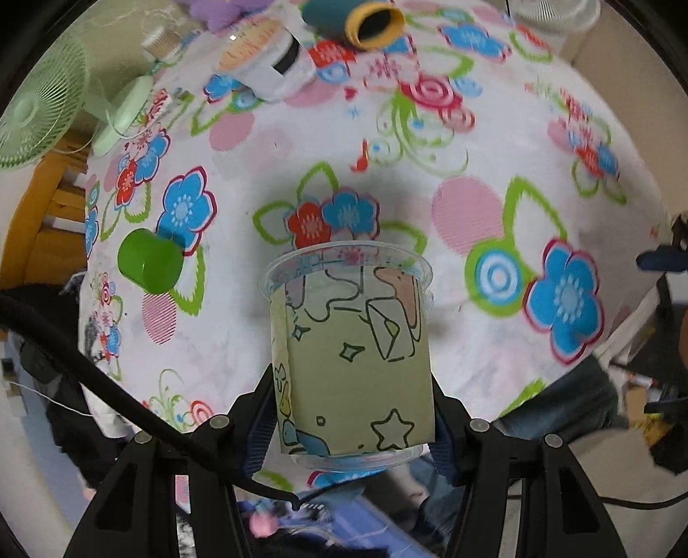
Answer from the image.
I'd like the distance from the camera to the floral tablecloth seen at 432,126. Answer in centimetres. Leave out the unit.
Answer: 18.8
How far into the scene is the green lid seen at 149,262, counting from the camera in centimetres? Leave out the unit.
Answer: 18.2
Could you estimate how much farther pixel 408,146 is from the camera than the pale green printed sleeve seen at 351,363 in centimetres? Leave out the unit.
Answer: 11.7
